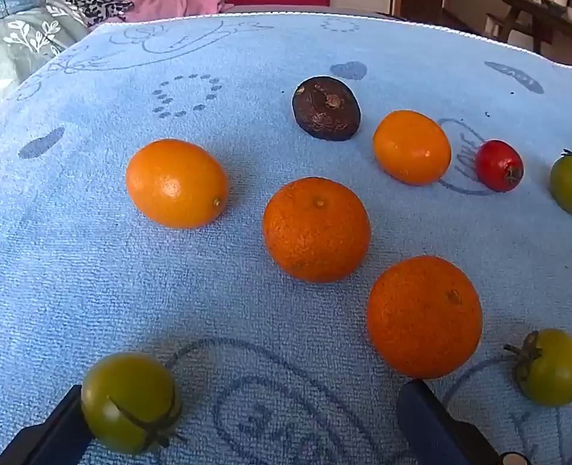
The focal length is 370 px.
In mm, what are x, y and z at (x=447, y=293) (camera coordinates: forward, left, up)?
(101, -48, -16)

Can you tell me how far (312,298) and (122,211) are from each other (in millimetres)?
96

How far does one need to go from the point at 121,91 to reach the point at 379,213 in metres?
0.21

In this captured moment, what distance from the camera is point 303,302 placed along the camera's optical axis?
132 mm

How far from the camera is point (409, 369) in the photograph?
95 mm

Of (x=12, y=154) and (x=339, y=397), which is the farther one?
(x=12, y=154)

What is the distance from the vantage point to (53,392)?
0.328ft

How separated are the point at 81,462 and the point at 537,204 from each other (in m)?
0.25

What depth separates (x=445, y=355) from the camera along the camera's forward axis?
0.09 meters

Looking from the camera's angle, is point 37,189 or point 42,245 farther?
point 37,189

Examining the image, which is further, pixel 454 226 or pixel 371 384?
pixel 454 226

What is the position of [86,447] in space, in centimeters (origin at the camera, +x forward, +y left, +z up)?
(8.1, 5.6, -6.1)

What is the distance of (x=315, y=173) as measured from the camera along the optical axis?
18.3cm

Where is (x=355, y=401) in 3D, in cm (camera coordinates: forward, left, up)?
(10.8, -2.3, -5.3)

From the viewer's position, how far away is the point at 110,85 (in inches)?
10.32

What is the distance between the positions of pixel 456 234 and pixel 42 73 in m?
0.41

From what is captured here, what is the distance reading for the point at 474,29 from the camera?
11.107ft

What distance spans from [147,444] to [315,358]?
0.202 ft

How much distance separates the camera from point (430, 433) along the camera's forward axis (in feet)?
0.27

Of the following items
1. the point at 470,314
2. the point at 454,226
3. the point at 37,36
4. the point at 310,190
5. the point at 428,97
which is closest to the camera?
the point at 470,314

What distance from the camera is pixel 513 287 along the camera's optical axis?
0.14 meters

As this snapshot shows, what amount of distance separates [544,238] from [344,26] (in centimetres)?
34.3

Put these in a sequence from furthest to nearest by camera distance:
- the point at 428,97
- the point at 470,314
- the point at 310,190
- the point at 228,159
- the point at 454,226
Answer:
the point at 428,97 → the point at 228,159 → the point at 454,226 → the point at 310,190 → the point at 470,314
